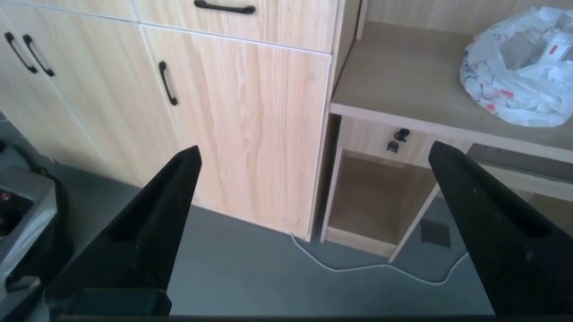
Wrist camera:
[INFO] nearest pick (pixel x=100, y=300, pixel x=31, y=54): pixel x=100, y=300
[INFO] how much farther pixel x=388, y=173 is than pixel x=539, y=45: 57.6 cm
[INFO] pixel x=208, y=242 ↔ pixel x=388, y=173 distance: 69.5 cm
